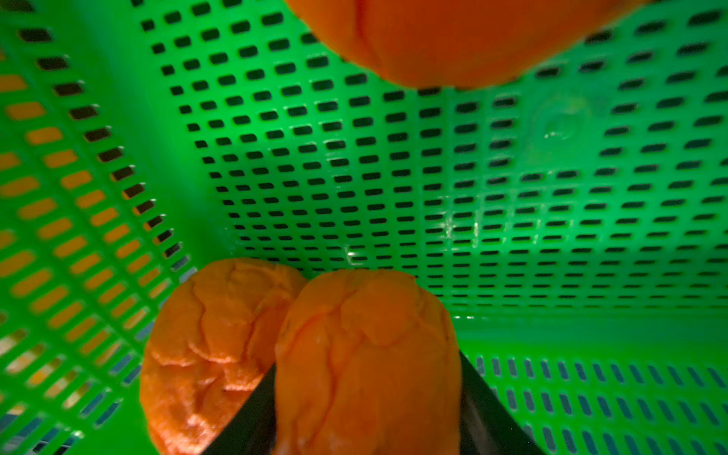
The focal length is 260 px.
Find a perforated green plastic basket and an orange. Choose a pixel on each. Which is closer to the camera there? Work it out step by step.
Perforated green plastic basket: pixel (198, 141), depth ~ 10.9 cm
Orange: pixel (370, 376), depth ~ 6.2 cm
Comparison: 6.2 < 10.9
Closer: orange
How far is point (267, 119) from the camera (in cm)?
9.9
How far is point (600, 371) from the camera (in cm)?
12.0
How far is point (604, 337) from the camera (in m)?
0.125
